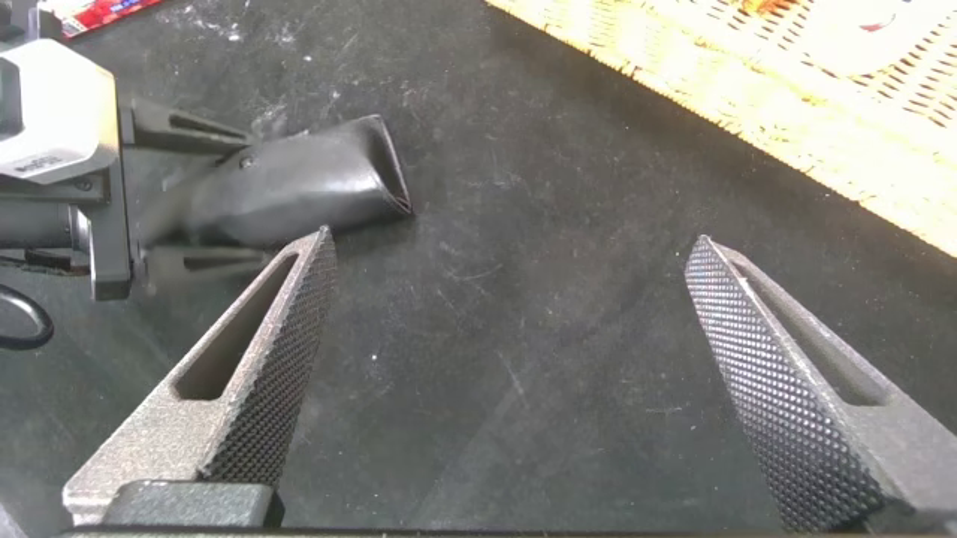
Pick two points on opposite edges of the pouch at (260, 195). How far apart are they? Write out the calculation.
Actual span ≈ 16.0 cm
Edge pixels: (148, 221), (399, 164)
Span in the image = √((399 - 148)² + (221 - 164)²) = 257 px
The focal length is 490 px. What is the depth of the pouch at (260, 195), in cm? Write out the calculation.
Depth = focal length × actual span / span in the image = 490 × 16.0 / 257 = 30.5 cm
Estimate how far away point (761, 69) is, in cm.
21.2
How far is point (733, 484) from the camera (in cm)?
24.1
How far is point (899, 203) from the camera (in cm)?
23.5
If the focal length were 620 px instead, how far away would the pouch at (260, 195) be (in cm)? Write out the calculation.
Depth = focal length × actual span / span in the image = 620 × 16.0 / 257 = 38.6 cm
